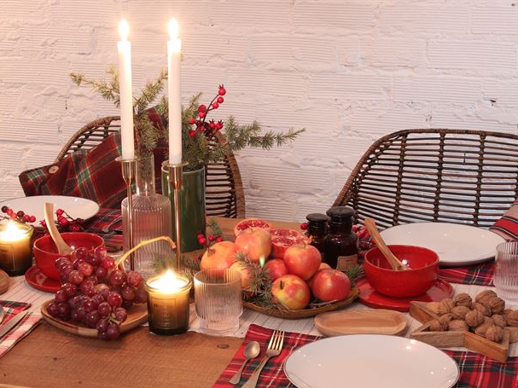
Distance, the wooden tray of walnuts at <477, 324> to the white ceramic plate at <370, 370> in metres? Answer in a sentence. distance from the wooden tray of walnuts at <477, 324> to the white ceramic plate at <370, 370> is roughly 0.23 m
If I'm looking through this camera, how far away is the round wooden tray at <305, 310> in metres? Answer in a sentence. From the lens, the round wooden tray at <305, 310> is about 2.54 m away.
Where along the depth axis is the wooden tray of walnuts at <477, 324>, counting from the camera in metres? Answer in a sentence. The distance between the camera and the wooden tray of walnuts at <477, 324> comes out to 2.42 m.
